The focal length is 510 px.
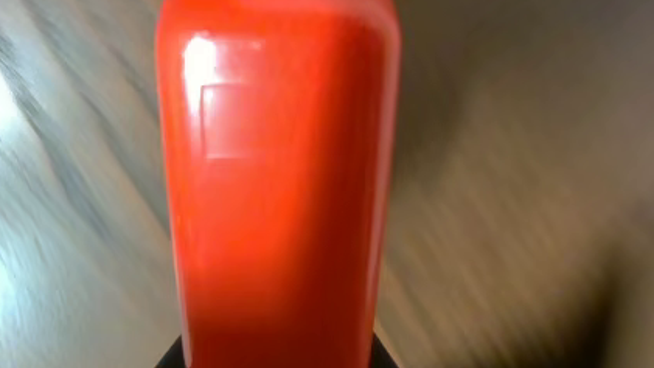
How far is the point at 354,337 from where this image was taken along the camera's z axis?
0.205ft

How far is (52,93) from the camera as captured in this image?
14.3 cm

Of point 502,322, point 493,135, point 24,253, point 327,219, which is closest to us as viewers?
point 327,219

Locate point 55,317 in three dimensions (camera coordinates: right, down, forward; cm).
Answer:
(-9.5, 4.7, 16.7)

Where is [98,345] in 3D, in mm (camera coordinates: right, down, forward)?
(-82, 58, 174)

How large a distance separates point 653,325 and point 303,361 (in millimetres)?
221

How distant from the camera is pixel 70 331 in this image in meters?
0.17

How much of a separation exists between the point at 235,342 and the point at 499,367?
18.7cm

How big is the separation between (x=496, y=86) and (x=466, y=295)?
8.0 cm

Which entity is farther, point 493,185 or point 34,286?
point 493,185

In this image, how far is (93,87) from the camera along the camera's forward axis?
0.14 metres

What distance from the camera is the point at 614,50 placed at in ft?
0.59

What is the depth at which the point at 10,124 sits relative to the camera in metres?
0.14

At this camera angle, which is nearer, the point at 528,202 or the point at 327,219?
the point at 327,219

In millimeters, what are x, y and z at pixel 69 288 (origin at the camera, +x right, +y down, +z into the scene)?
(-88, 36, 164)

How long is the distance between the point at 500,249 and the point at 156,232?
4.99 inches

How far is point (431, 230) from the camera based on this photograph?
0.19 m

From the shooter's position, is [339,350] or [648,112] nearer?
[339,350]

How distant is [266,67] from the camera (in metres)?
0.05

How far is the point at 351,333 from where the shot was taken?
6.2 cm

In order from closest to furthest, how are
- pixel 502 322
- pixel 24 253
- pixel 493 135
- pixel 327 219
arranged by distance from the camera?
pixel 327 219, pixel 24 253, pixel 493 135, pixel 502 322

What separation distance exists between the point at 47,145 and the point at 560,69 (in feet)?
0.56

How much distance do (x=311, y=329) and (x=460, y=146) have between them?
131mm
